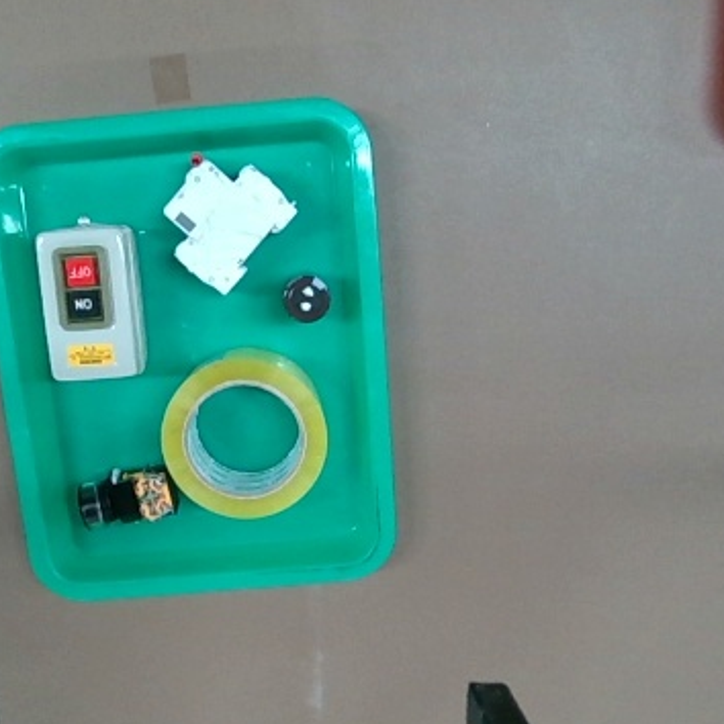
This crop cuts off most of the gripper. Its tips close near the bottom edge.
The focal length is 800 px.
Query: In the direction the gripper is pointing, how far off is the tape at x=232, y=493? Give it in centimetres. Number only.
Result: 37.7
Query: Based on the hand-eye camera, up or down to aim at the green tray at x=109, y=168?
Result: up
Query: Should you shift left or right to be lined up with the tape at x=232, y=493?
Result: left
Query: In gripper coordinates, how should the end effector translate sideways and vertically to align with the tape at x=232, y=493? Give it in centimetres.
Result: 2.8 to the left, 3.4 down
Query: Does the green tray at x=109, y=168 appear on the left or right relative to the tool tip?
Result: left
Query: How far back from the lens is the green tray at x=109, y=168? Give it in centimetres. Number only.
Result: 53.7
